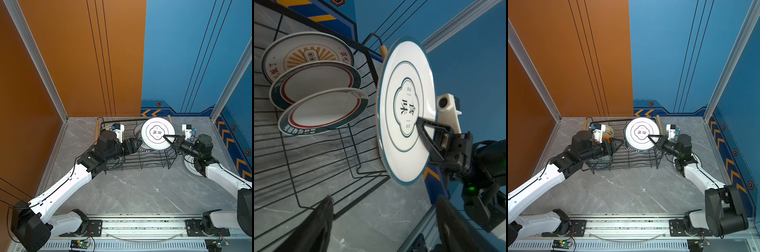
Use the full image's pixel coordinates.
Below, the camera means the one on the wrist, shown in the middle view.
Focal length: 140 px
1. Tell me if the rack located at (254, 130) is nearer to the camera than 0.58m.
yes
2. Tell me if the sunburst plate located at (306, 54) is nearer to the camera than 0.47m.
yes
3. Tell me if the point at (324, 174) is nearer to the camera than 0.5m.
yes
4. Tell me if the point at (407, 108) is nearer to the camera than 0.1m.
no
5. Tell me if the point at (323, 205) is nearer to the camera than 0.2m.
yes
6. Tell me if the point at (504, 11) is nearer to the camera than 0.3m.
no
